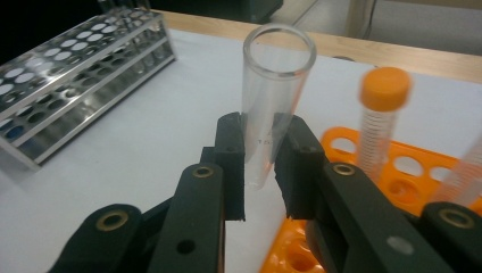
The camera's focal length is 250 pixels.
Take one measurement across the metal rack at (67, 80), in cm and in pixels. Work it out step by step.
Actual span ≈ 11.6 cm
Edge pixels: (49, 41), (105, 110)
Span in pixels = √((105 - 49)² + (110 - 41)²) = 89 px
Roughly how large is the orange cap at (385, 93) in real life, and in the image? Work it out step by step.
Actual span ≈ 2.1 cm
Edge pixels: (385, 67), (385, 110)
Span in pixels = 110 - 67 = 43 px
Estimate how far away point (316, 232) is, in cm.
7.9
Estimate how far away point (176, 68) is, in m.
0.379
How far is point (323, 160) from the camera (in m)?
0.078
